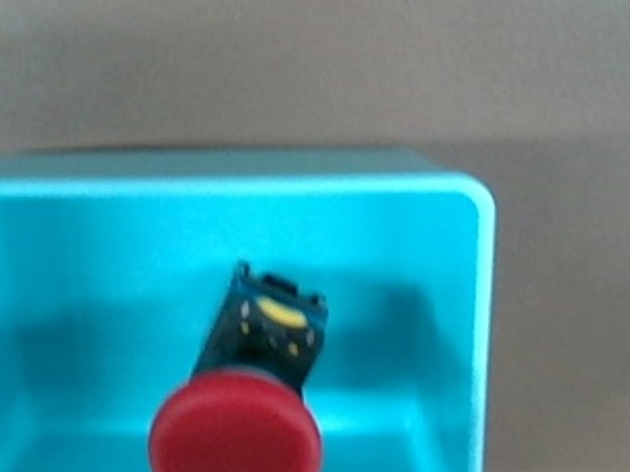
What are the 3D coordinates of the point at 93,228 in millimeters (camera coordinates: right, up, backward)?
(-67, 2, -239)

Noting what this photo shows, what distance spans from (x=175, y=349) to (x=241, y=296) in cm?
5.0

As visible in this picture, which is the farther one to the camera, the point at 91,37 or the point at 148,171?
the point at 91,37

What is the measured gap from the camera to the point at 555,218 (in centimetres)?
23.7

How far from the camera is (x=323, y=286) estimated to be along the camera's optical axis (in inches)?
9.61

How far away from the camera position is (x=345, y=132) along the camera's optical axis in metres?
0.231

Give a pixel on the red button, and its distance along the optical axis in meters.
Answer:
(234, 448), 0.172 meters

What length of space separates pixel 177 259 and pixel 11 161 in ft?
0.183

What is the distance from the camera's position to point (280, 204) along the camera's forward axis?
23.6 cm

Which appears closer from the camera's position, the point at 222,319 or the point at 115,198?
the point at 222,319

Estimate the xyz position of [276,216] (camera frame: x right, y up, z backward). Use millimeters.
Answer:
(-12, 6, -237)

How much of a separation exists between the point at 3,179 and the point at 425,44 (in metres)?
0.119

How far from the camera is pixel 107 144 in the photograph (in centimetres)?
23.3

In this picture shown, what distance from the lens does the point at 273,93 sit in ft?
0.748

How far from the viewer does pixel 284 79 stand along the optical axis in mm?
227

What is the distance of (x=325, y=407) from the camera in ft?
0.841

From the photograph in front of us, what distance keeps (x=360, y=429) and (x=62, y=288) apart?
0.341 feet

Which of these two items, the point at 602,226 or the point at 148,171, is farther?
the point at 602,226

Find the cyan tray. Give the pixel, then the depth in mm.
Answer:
(152,187), 167 mm
